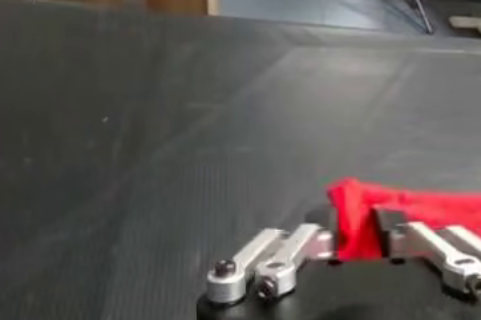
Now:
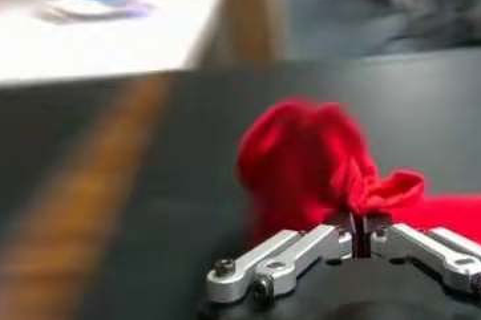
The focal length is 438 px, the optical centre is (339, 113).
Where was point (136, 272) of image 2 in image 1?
out of view
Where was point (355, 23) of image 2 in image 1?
out of view
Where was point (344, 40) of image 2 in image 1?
out of view
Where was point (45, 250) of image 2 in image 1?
out of view
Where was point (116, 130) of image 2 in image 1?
out of view
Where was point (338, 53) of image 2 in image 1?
out of view
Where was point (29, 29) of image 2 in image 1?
out of view
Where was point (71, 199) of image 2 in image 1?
out of view
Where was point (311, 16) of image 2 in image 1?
out of view
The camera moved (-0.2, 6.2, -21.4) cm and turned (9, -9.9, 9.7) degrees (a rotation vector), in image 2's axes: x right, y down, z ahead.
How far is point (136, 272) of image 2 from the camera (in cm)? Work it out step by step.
In image 1: out of view, so can't triangulate
Depth: about 30.8 cm
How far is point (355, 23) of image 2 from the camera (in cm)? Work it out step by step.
In image 1: out of view, so can't triangulate
Depth: about 297.0 cm
